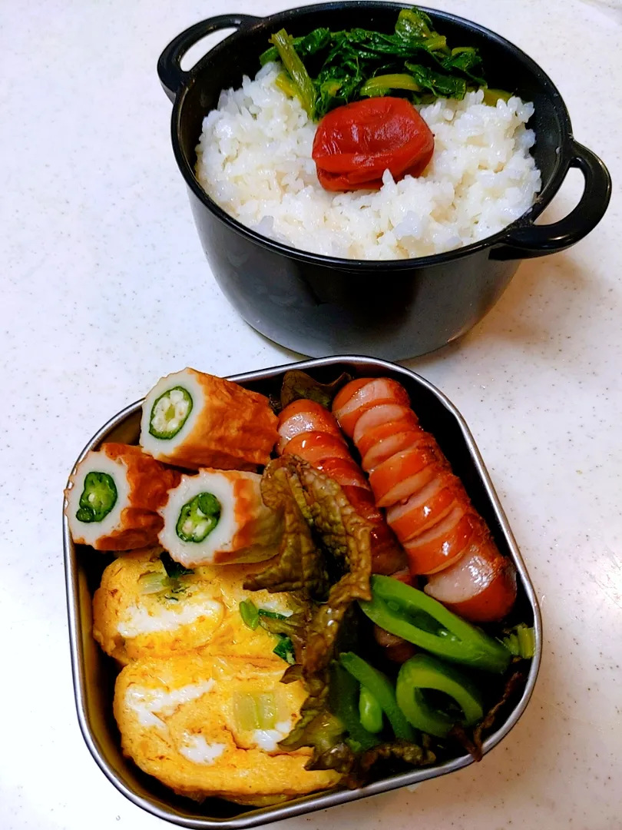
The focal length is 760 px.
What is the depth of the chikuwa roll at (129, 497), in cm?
22.8
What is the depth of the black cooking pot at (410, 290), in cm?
28.5
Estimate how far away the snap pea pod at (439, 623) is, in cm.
21.3
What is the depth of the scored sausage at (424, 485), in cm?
23.4
